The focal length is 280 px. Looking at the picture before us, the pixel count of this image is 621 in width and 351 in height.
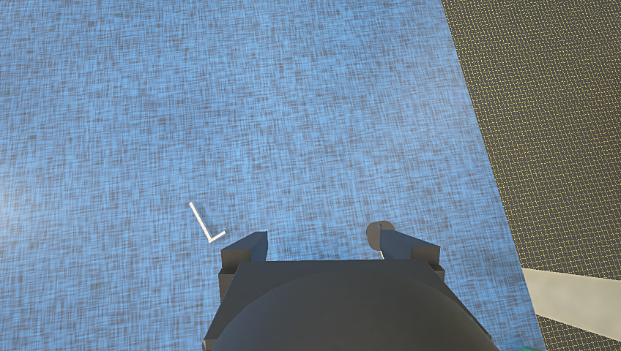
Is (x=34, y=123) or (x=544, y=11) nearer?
(x=34, y=123)

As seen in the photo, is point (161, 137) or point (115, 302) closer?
point (115, 302)

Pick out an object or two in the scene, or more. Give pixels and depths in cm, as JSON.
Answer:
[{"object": "hex key", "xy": [204, 227], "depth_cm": 22.6}]

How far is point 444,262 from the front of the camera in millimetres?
226

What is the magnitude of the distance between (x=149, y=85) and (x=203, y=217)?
13.6cm

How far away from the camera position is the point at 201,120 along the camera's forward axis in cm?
25.1

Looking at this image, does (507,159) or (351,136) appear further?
(507,159)

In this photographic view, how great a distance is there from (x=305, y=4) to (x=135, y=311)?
0.317 meters

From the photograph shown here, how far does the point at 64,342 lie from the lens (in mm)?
209

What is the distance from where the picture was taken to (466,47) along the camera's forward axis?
40.48 inches

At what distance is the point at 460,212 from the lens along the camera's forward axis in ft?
0.774

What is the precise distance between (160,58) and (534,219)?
1.093 m

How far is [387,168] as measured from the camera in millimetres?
244

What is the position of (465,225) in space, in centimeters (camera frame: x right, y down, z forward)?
(13.1, 4.2, 23.3)

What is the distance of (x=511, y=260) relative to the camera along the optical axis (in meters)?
0.228

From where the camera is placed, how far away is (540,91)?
991mm

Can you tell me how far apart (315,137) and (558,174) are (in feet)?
3.484

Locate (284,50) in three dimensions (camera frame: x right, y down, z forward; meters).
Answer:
(-0.025, -0.122, 0.269)
